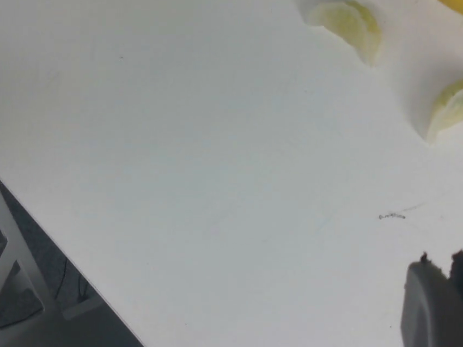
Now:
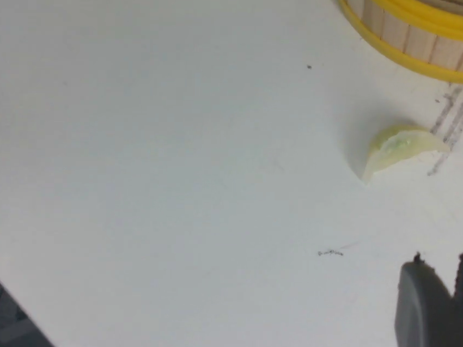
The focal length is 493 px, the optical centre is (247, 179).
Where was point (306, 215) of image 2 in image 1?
[369, 178]
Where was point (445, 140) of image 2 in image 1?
out of view
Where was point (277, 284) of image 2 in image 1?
[340, 250]
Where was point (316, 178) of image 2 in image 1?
[378, 141]
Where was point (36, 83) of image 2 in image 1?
[93, 59]
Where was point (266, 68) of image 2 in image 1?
[321, 31]
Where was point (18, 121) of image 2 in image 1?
[78, 98]
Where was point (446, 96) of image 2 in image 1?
out of view
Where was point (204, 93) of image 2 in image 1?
[258, 60]
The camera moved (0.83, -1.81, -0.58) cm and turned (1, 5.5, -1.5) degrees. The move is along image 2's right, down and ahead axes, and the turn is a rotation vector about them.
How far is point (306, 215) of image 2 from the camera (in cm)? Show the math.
In image 1: (369, 178)
Lens distortion: small
Corrected for the turn = (369, 178) rotated by (-1, -5.5, 1.5) degrees = (320, 189)
Disparity in y = 189 - 215 = -26 px
Pixels from centre = 189 - 179 = 10 px
Depth = (focal length * move down - pixels from centre * move ahead) / disparity = (493 * (-1.81) - 10 * (-0.58)) / (-26) = (-892.33 - (-5.8)) / (-26) = -886.53 / (-26) = 34.1 cm
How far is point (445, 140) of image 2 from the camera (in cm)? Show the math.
In image 1: out of view, so can't triangulate
Depth by eye ~ 34.4 cm
